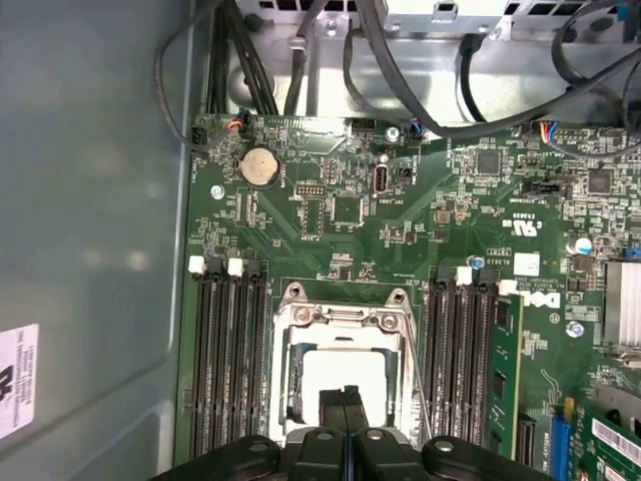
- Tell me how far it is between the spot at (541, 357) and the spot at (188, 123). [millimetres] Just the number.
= 227
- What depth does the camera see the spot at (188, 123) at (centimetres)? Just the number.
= 22
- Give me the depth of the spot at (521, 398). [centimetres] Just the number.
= 21
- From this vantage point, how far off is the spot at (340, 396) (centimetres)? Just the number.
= 14
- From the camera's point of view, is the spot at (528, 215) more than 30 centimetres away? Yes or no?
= no
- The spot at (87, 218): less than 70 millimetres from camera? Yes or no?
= no
